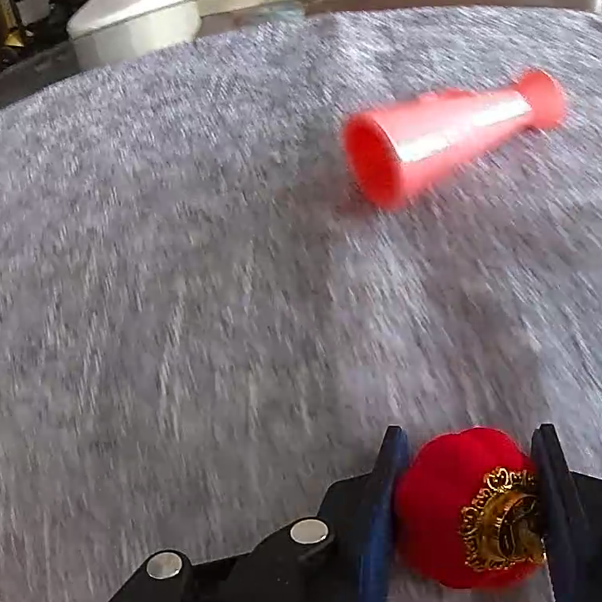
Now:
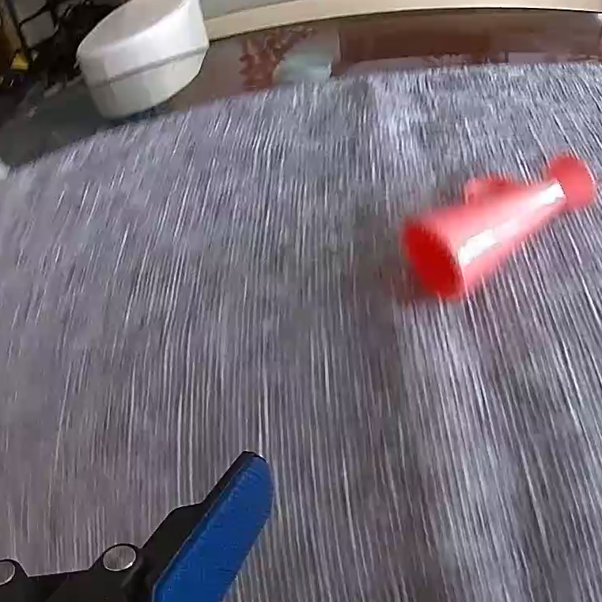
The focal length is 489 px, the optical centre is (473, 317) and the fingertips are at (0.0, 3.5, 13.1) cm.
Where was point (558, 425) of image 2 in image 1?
[511, 344]
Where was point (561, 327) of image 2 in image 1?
[520, 243]
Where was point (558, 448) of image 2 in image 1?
[508, 370]
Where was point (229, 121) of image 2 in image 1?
[192, 57]
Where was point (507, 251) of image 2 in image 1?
[461, 161]
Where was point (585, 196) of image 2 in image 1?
[555, 114]
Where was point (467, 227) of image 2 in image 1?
[414, 127]
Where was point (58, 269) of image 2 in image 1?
[9, 201]
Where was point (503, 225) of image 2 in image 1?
[456, 130]
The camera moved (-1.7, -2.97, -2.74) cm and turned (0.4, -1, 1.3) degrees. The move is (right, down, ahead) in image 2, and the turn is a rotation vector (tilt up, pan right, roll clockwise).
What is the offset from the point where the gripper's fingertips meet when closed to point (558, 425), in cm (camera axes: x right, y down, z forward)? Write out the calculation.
In image 1: (511, 344)
Lens distortion: small
Corrected for the turn = (511, 344) rotated by (-0.4, 1, -1.3) degrees = (520, 347)
Parallax in y = 347 - 425 = -78 px
Pixels from centre = 347 - 317 = 30 px
Depth = (focal length · move down - pixels from centre · move ahead) / parallax = (489 · (-2.97) - 30 · (-2.74)) / (-78) = (-1452.33 - (-82.2)) / (-78) = -1370.13 / (-78) = 17.6 cm
Right of the camera ≈ 3.2 cm
Down from the camera ≈ 4.0 cm
Offset = (right, down, depth) - fingertips = (3.2, 4.0, 17.6) - (0.0, 3.5, 13.1) = (3.2, 0.5, 4.5) cm
If I closed now, would that point be between the fingertips? no
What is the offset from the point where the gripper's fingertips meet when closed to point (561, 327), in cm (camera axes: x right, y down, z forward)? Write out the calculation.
In image 1: (520, 243)
Lens distortion: small
Corrected for the turn = (520, 243) rotated by (-0.4, 1, -1.3) degrees = (527, 245)
Parallax in y = 245 - 327 = -82 px
Pixels from centre = 245 - 317 = -72 px
Depth = (focal length · move down - pixels from centre · move ahead) / parallax = (489 · (-2.97) - (-72) · (-2.74)) / (-82) = (-1452.33 - 197.28) / (-82) = -1649.61 / (-82) = 20.1 cm
Right of the camera = (x - centre x) · depth / focal length = (561 - 473) · 20.1 / 489 = 3.6 cm
Down from the camera = (y - centre y) · depth / focal length = (327 - 317) · 20.1 / 489 = 0.4 cm
Offset = (right, down, depth) - fingertips = (3.6, 0.4, 20.1) - (0.0, 3.5, 13.1) = (3.6, -3.1, 7.0) cm
If I closed now, would that point be between the fingertips? no
